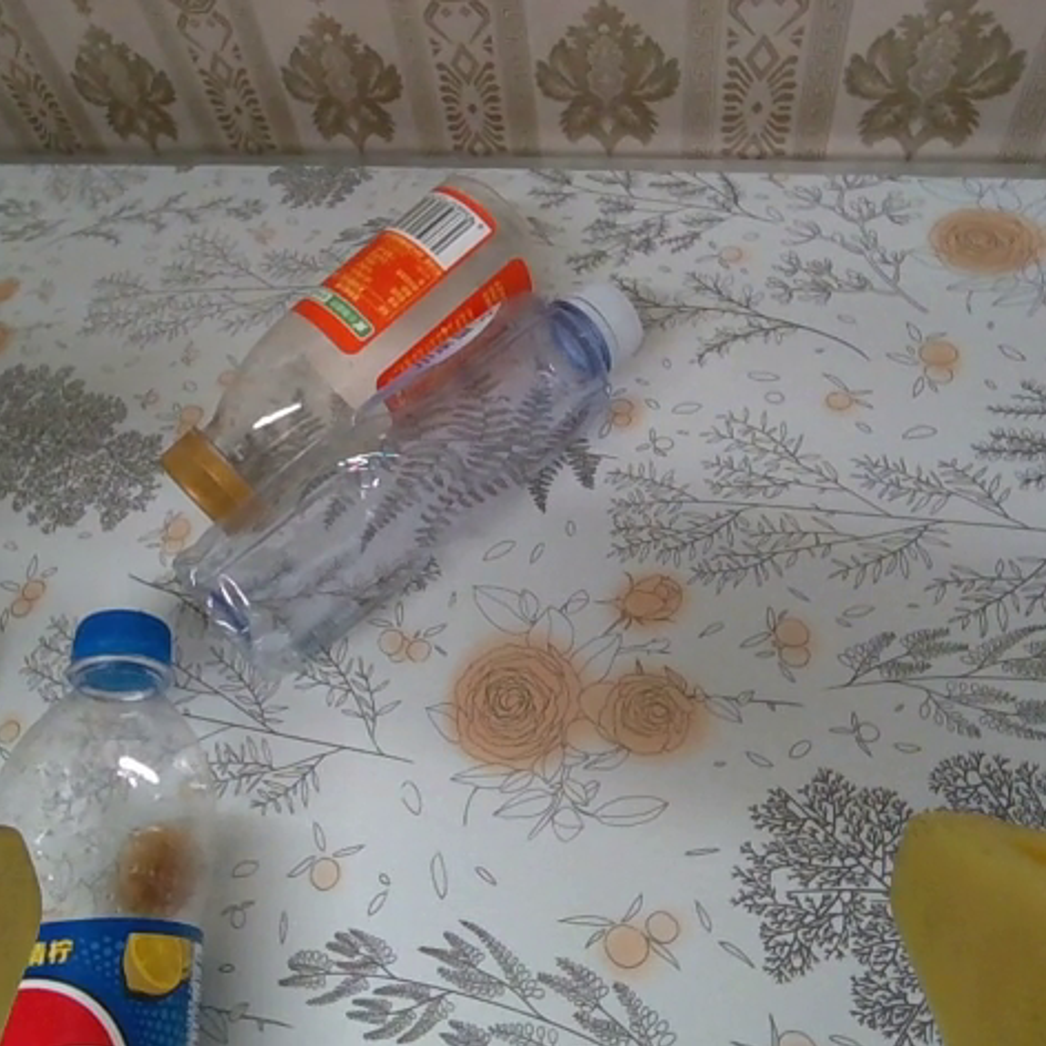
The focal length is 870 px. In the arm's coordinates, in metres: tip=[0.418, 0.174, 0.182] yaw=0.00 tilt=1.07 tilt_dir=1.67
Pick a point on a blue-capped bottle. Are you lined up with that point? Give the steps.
Blue-capped bottle: pixel (105, 821)
Going straight down, the gripper lands at: (579, 1023)
Offset right in the image ≈ -0.126 m
Offset up in the image ≈ 0.052 m
Image right, in the arm's axes = (cos(yaw), sin(yaw)) = (cos(0.00), sin(0.00)) = (1.000, 0.000)
Image up, in the arm's axes = (-sin(yaw), cos(yaw)) = (0.000, 1.000)
Move = offset right × image right + offset up × image up = -0.126 × (1.000, 0.000) + 0.052 × (0.000, 1.000) = (-0.126, 0.052) m
Goal = tip + move = (0.418, 0.174) + (-0.126, 0.052) = (0.292, 0.226) m
Distance to move = √((-0.126)² + 0.052²) = 0.136 m
Lined up (within 0.02 m)? 0.136 ≥ 0.02, so no
